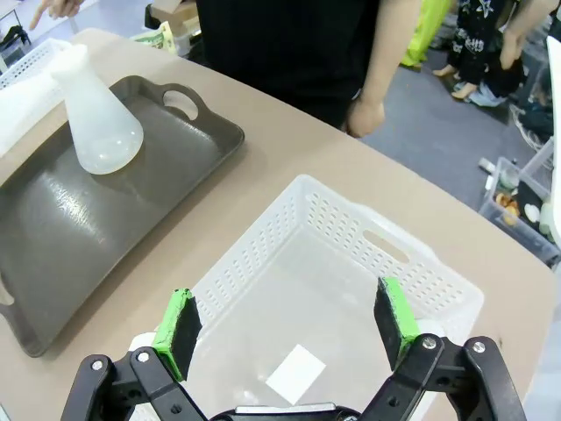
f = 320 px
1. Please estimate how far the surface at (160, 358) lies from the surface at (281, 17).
47.4cm
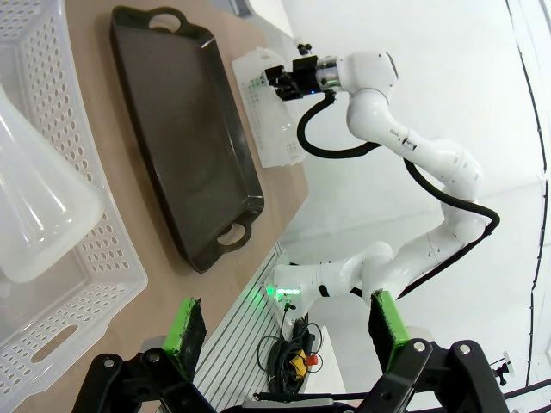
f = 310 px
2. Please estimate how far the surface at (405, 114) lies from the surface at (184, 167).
139.4cm
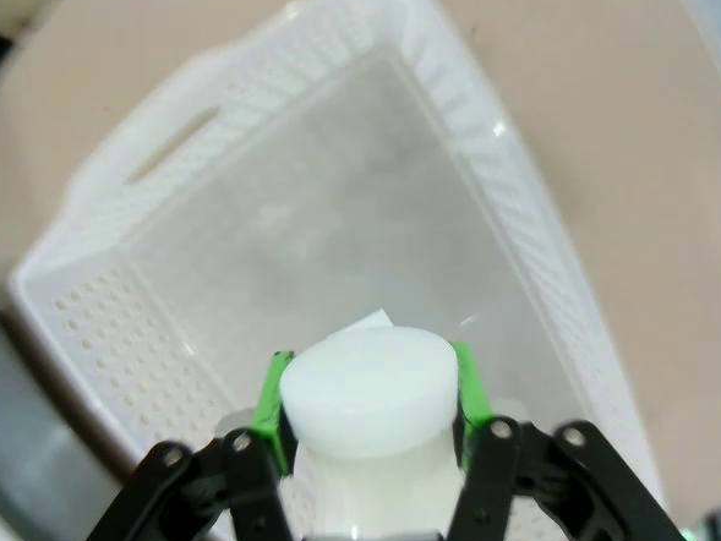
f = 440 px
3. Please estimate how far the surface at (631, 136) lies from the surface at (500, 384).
15.5cm
